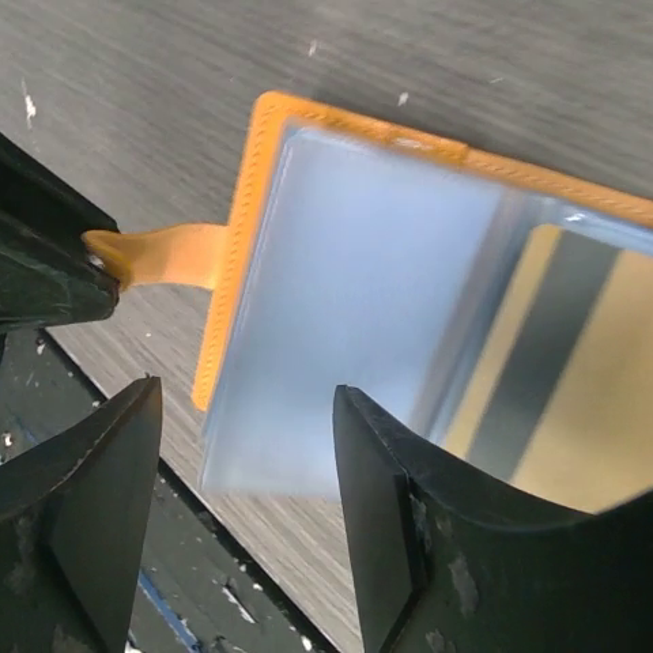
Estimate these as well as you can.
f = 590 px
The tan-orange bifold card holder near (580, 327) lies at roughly 13.0 centimetres from the camera.
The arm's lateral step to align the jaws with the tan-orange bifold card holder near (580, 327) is 7.6 centimetres right.
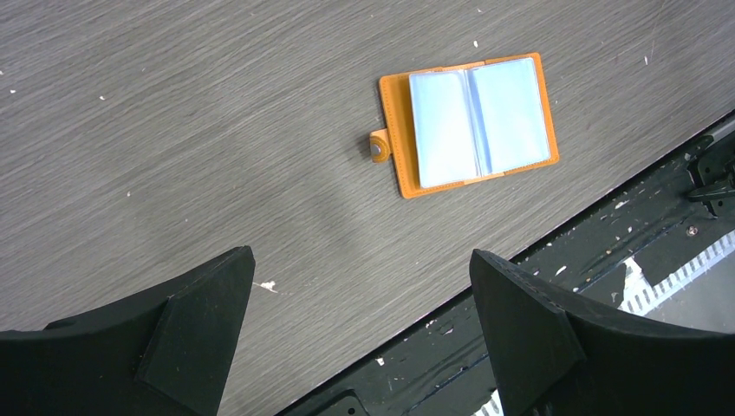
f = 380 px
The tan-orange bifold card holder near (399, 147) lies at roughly 31.7 centimetres from the camera.
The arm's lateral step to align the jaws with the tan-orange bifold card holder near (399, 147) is 3.0 centimetres right.
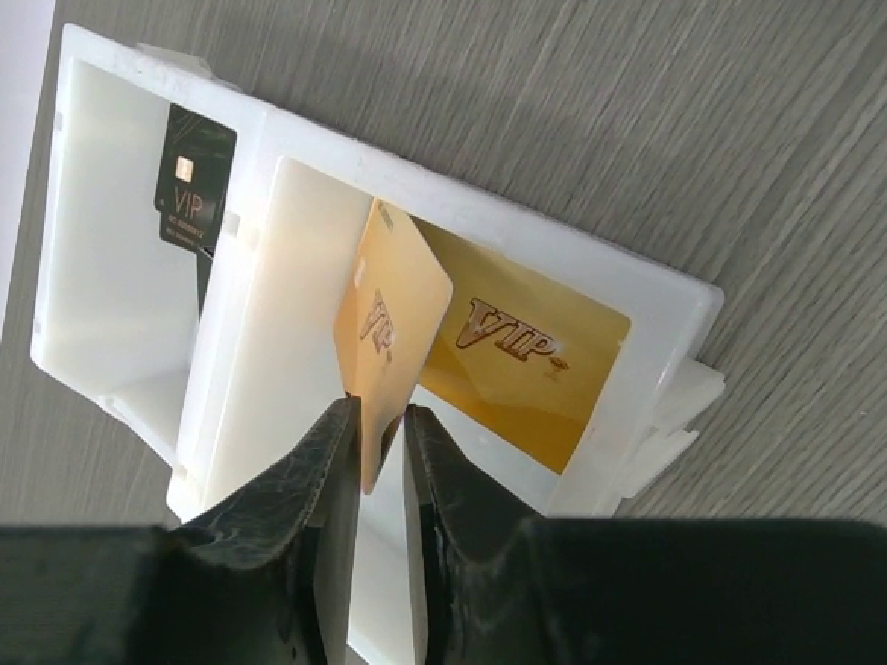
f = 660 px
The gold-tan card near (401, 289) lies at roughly 15.8 centimetres from the camera.
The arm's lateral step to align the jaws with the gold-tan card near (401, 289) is 0.6 centimetres right.
